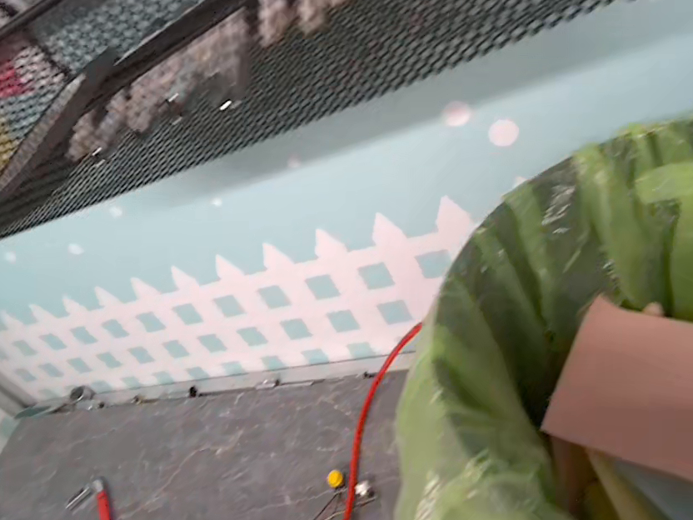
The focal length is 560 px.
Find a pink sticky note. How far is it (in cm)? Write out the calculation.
Position in the image: (647, 387)
Opposite edges: (627, 460), (660, 317)
Apparent size = sqrt((660 - 627)^2 + (460 - 317)^2) = 147 px
Real size ≈ 7.5 cm
Depth = focal length * real size / apparent size = 560 * 7.5 / 147 = 28.6 cm
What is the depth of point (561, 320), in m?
0.305
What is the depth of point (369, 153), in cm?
45.1
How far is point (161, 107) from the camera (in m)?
0.249
